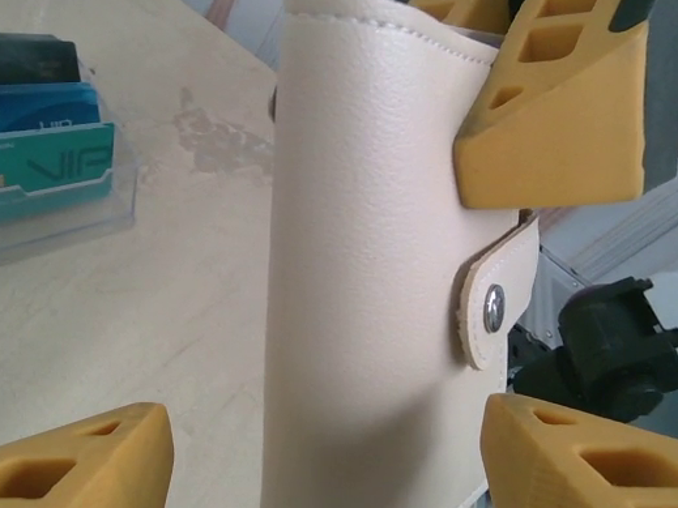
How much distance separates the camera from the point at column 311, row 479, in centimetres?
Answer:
Approximately 9.2 centimetres.
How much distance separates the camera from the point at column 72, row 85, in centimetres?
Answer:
Approximately 32.5 centimetres.
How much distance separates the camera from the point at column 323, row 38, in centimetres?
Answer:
Approximately 7.6 centimetres.
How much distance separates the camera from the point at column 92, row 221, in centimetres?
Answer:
Approximately 33.8 centimetres.
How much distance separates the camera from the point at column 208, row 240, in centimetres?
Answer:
Approximately 39.4 centimetres.
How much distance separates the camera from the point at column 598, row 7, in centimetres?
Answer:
Approximately 9.6 centimetres.
